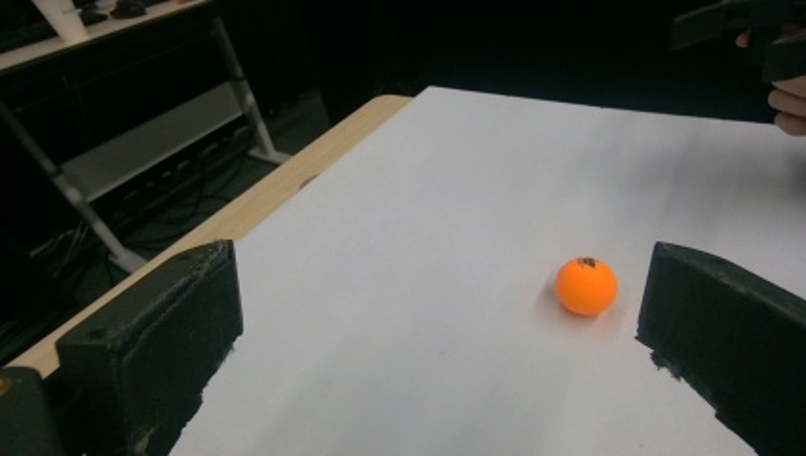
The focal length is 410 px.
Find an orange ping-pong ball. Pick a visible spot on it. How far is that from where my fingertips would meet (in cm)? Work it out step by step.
Where the fingertips would meet: pixel (438, 255), depth: about 11.4 cm
Orange ping-pong ball: pixel (586, 282), depth: about 27.3 cm
Forward = object depth - fingertip depth = 27.3 - 11.4 = 15.9 cm
Right of the fingertips: about 11.2 cm
Down from the fingertips: about 2.8 cm
Total distance = sqrt(forward^2 + right^2 + down^2) = sqrt(15.9^2 + 11.2^2 + 2.8^2) = 19.6 cm
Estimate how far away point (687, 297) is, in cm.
7.2
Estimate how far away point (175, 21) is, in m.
1.039
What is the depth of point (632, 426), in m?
0.237
